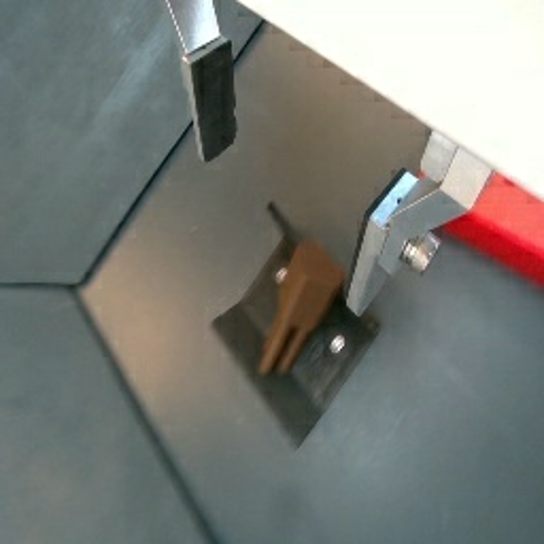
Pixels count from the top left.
Operator: Compute the depth of the spot at pixel (234, 428) in camera coordinates. Answer in centimeters. Reply in plain English.
Robot: Looks like 34.2 centimetres.
Operator: Compute the depth of the spot at pixel (421, 226) in camera coordinates. Answer in centimeters. Reply in plain English.
Robot: Looks like 9.8 centimetres.
Operator: Compute the depth of the spot at pixel (434, 283) in camera coordinates. Answer in centimeters. Reply in plain English.
Robot: Looks like 31.1 centimetres.
Operator: Compute the depth of the spot at pixel (396, 171) in camera coordinates. Answer in centimeters. Reply in plain English.
Robot: Looks like 33.6 centimetres.
